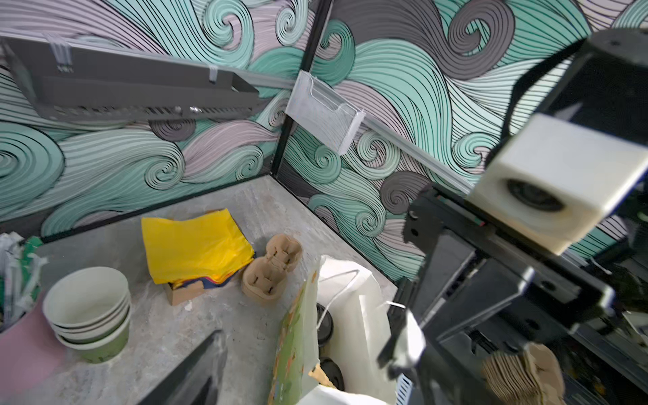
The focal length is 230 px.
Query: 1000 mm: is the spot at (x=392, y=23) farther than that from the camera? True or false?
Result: False
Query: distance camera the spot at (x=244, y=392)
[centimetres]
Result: 46.1 cm
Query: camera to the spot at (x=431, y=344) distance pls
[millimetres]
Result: 82 mm
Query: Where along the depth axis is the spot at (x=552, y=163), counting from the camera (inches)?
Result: 3.1 in
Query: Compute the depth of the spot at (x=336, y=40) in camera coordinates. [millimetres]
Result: 796 mm
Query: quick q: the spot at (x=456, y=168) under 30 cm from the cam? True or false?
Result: False
